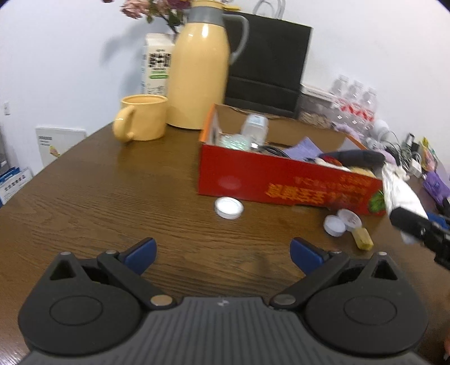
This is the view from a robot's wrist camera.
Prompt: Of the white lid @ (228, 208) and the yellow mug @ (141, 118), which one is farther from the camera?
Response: yellow mug

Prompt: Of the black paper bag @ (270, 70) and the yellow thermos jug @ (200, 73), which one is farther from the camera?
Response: black paper bag

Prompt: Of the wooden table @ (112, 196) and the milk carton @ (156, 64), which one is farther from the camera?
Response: milk carton

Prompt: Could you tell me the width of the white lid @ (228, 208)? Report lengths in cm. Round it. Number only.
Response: 3

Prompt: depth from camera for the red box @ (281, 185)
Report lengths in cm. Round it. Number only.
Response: 25

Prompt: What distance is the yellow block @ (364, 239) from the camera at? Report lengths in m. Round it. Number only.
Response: 0.22

